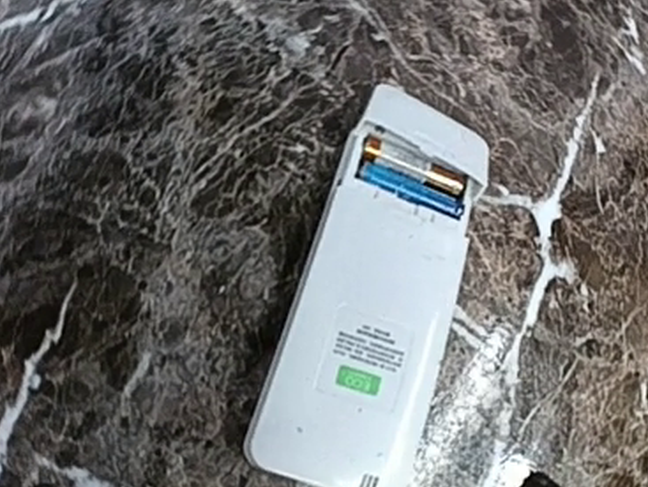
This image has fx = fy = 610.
| estimated 3D distance, the point at (472, 163) to the point at (45, 60) | 17.9cm. |
| estimated 3D distance, the point at (470, 207) to the point at (325, 203) | 6.3cm. |
| estimated 3D distance, the point at (106, 53) to the point at (449, 292) | 16.4cm. |
| nearer to lens (the point at (325, 203) / the point at (451, 27)) | The point at (325, 203). |
